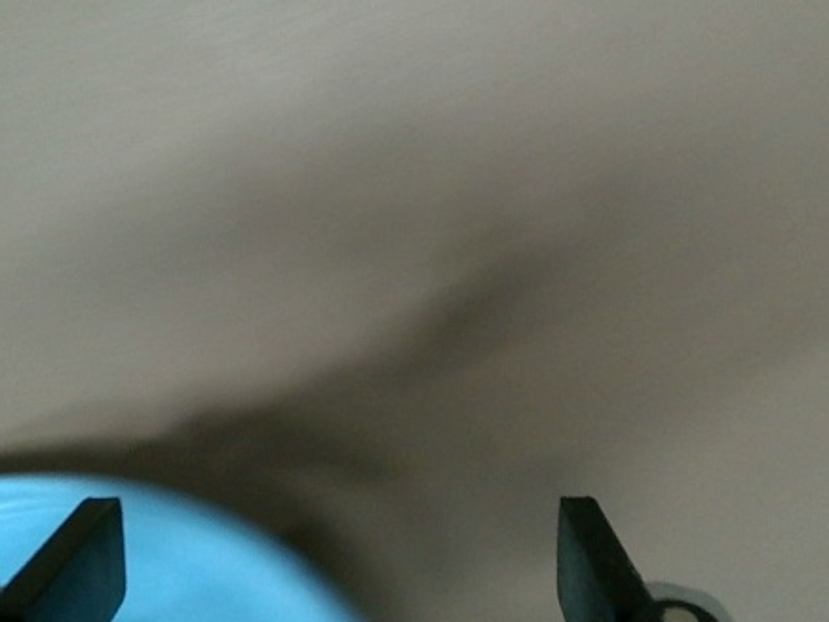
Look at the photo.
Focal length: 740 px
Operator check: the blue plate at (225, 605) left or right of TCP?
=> left
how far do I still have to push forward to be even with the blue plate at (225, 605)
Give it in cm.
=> 4 cm
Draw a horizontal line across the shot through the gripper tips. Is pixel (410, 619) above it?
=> no
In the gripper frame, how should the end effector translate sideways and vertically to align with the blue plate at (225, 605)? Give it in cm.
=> 4 cm left; 5 cm down
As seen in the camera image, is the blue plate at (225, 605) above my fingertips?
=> no
